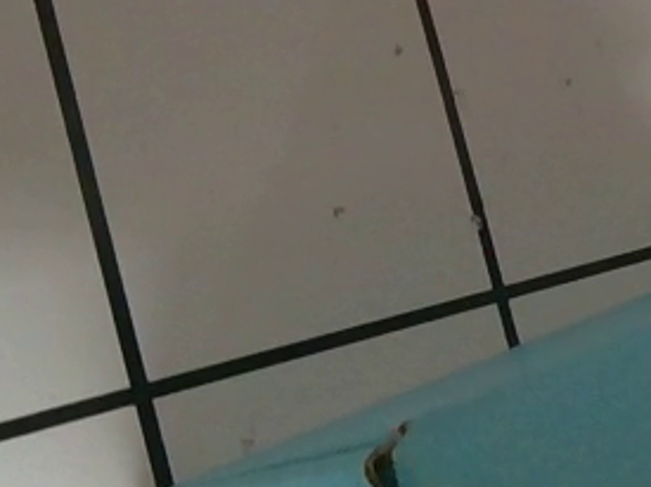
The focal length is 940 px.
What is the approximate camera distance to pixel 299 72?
0.807 ft

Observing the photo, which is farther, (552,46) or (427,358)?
(552,46)

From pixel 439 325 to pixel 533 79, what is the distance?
0.270 ft

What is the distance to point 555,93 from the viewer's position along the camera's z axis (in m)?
0.277

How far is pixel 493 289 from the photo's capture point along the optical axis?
10.09 inches

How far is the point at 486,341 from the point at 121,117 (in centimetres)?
10.9

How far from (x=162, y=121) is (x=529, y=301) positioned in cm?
11.0

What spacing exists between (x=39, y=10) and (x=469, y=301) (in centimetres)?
12.7

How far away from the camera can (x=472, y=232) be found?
0.844 feet

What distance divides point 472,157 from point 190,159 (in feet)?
0.260

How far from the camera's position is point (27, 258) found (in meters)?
0.213

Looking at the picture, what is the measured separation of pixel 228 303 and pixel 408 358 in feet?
0.161

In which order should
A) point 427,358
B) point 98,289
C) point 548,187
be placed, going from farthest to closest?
point 548,187 > point 427,358 > point 98,289

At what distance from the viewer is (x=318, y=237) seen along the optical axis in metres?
0.240

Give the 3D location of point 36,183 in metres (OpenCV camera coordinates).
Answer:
(-0.062, -0.013, 0.217)

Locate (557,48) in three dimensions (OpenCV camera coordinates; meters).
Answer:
(0.071, -0.060, 0.281)

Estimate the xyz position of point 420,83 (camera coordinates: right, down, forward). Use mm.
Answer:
(27, -44, 260)

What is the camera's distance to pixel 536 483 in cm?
9.2

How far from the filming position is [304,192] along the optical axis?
0.789 ft

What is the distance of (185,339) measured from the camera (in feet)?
0.730

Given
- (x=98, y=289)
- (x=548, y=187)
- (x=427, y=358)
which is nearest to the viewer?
(x=98, y=289)

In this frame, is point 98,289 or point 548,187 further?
point 548,187

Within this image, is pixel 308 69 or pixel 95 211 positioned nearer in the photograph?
pixel 95 211
